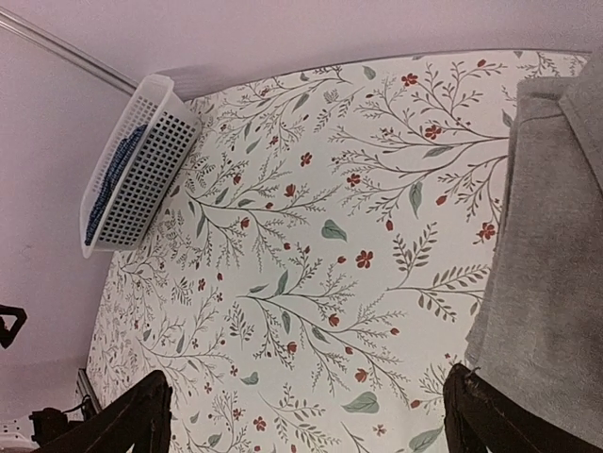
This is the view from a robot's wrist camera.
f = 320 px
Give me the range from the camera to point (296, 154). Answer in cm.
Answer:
37.3 centimetres
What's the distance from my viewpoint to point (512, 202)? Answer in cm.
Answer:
13.3 centimetres
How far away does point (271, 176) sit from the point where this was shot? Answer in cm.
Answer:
38.7 centimetres
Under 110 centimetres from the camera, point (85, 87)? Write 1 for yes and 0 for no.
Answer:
1
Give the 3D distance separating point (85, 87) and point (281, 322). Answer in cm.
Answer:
70.0 centimetres
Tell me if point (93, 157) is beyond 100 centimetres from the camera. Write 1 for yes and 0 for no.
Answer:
0
